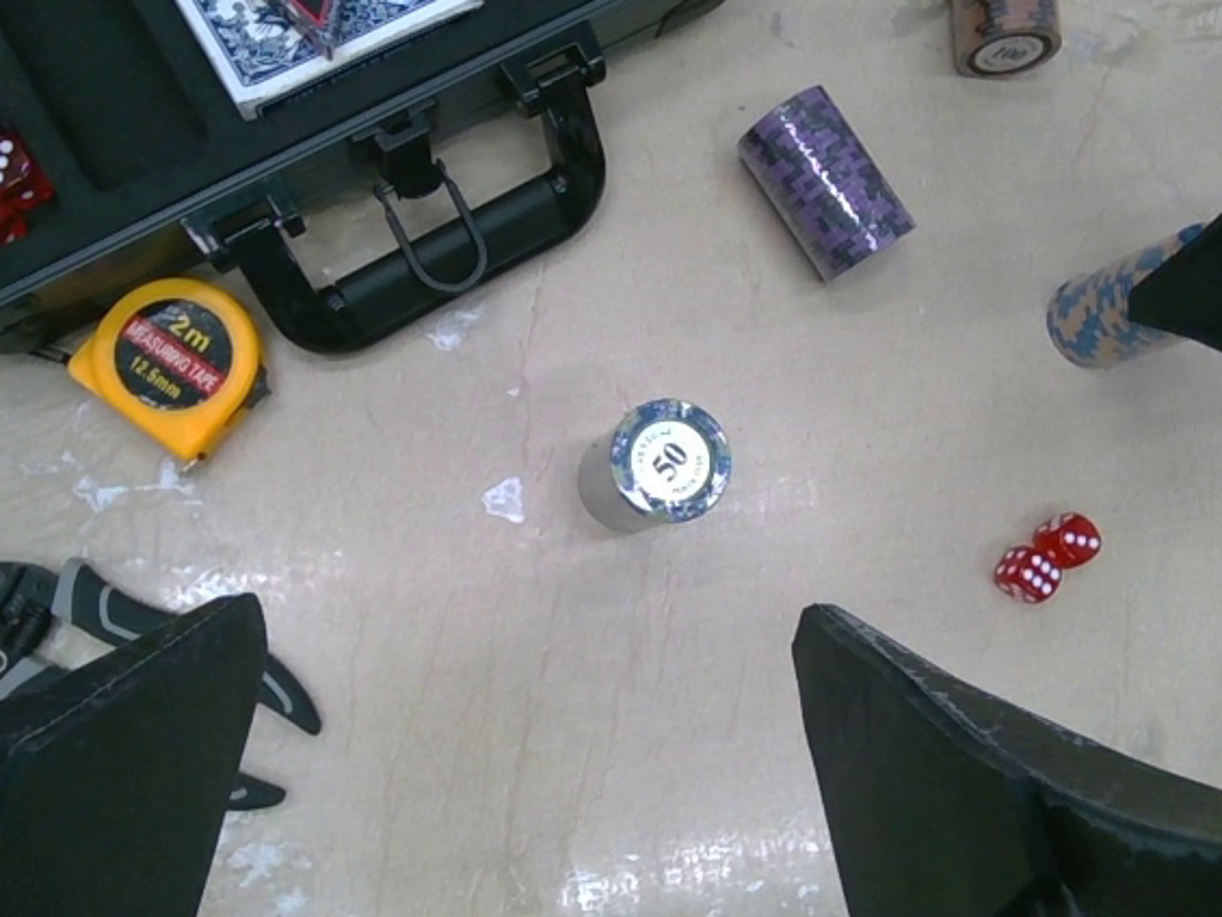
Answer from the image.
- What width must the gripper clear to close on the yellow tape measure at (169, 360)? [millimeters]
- Approximately 57mm.
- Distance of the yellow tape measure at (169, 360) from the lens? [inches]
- Around 12.8in.
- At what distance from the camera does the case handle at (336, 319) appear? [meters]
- Maybe 0.333m.
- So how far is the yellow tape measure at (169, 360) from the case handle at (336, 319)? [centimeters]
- Looks like 5.9cm.
